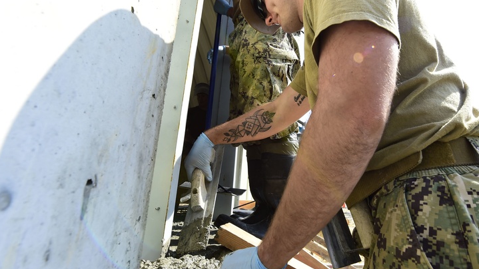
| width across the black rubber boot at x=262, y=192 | 0.12 m |
